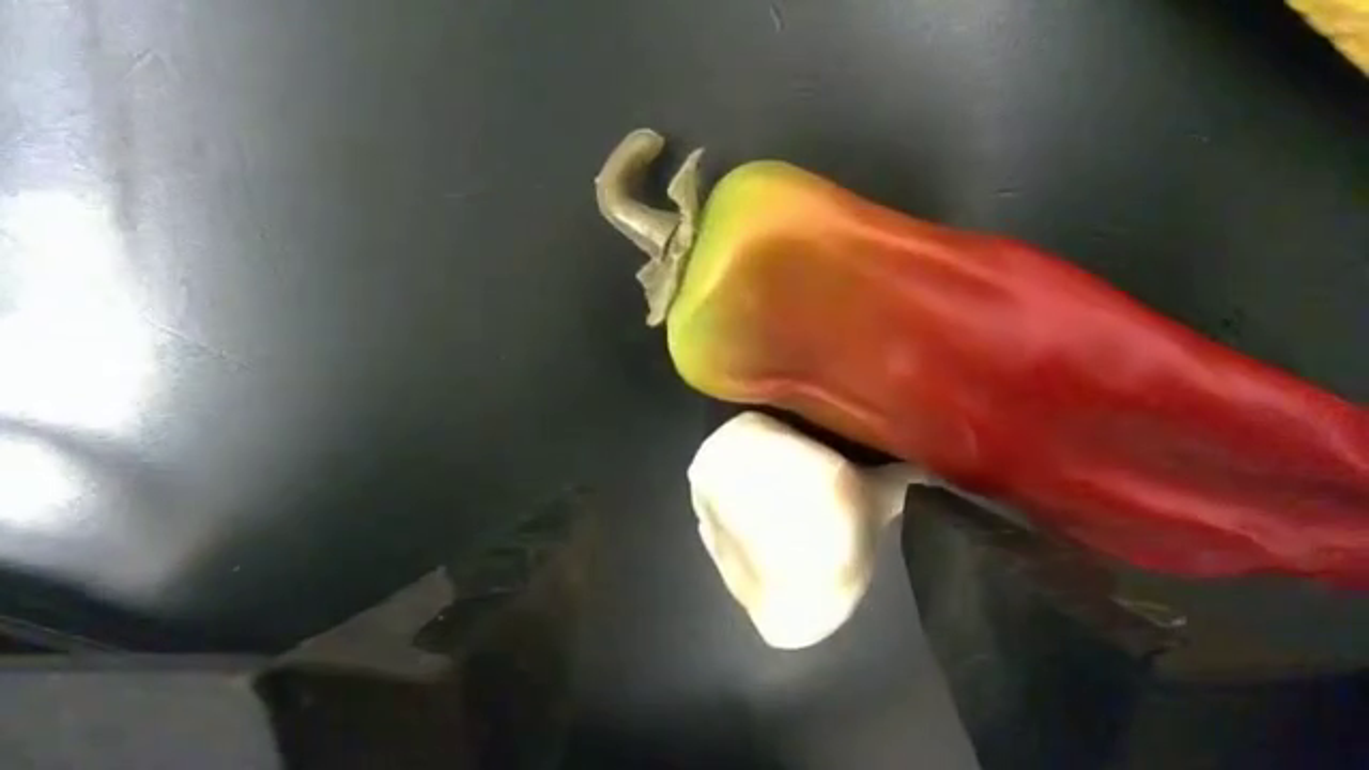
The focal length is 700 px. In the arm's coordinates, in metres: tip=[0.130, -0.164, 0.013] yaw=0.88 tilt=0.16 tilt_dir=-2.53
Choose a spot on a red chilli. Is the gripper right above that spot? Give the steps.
Red chilli: at (1006, 366)
Spot straight below the gripper: (754, 511)
Error right in the image ≈ 0.032 m
Error up in the image ≈ 0.028 m
Image right, in the arm's axes = (cos(yaw), sin(yaw)) = (cos(0.88), sin(0.88)) = (0.637, 0.771)
Image up, in the arm's axes = (-sin(yaw), cos(yaw)) = (-0.771, 0.637)
Move = error right × image right + error up × image up = 0.032 × (0.637, 0.771) + 0.028 × (-0.771, 0.637) = (-0.001, 0.043) m
Goal = tip + move = (0.130, -0.164) + (-0.001, 0.043) = (0.129, -0.121) m
Distance to move = √((-0.001)² + 0.043²) = 0.043 m
Lined up (within 0.02 m)? 0.043 ≥ 0.02, so no
